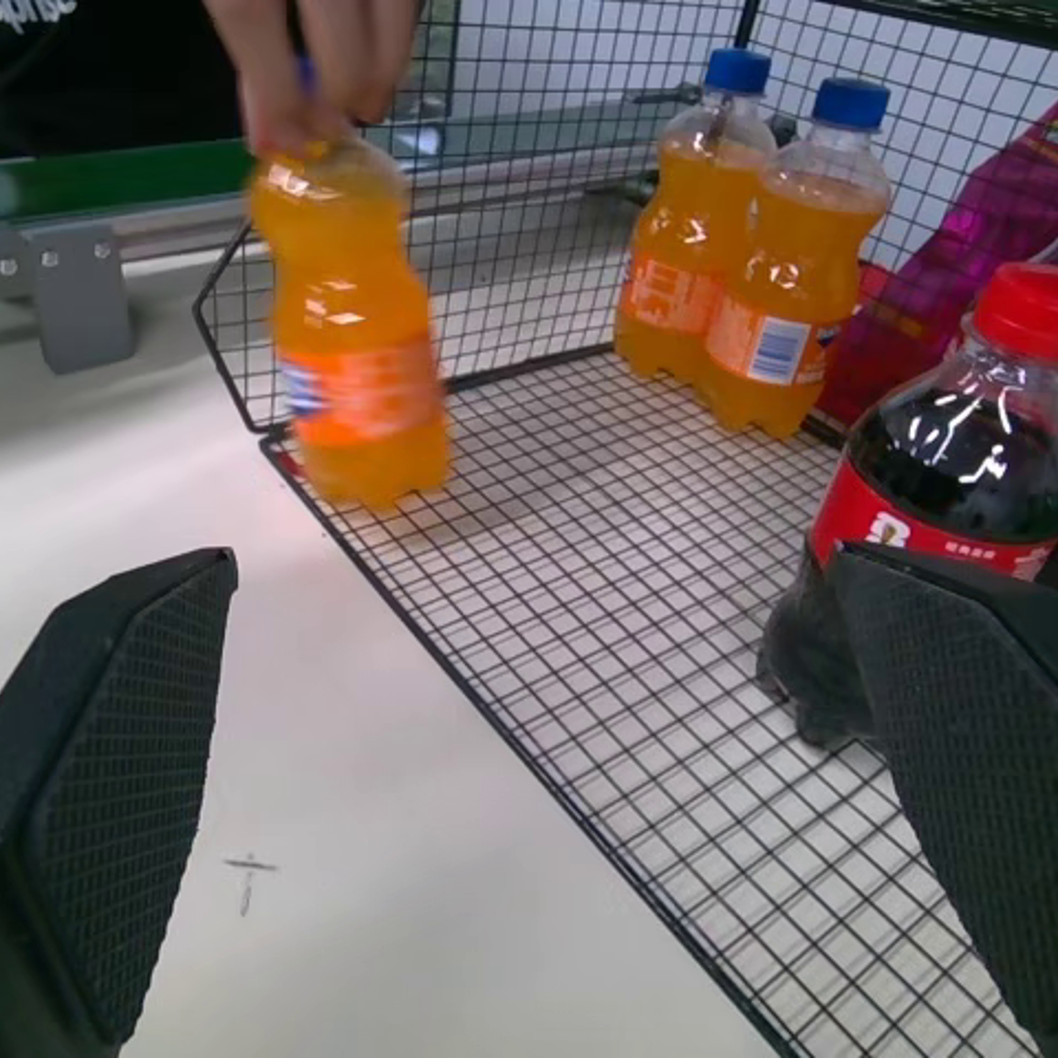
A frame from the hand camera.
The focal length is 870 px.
> Does a 90 millimetres opening suffice to grasp the bottle across its width?
Yep.
> Compute the depth of the bottle in camera coordinates. In millimetres, please.
About 299 millimetres.
> Length of the bottle (longest side)? In millimetres, please.
About 134 millimetres.
